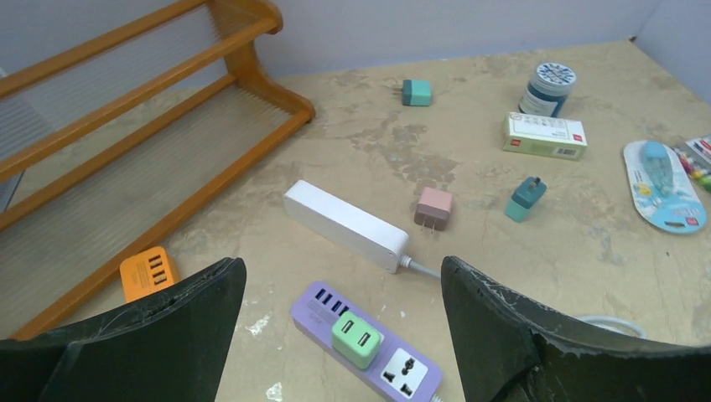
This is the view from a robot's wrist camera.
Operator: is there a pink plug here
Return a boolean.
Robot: True
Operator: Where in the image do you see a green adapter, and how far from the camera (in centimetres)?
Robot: (357, 339), 30.4 cm
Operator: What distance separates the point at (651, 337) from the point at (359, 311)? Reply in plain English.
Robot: ~31.5 cm
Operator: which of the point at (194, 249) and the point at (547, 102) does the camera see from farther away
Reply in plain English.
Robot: The point at (547, 102), it's more distant.
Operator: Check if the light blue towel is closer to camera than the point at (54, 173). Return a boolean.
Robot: I'd need a view that shows the light blue towel, and this one doesn't.
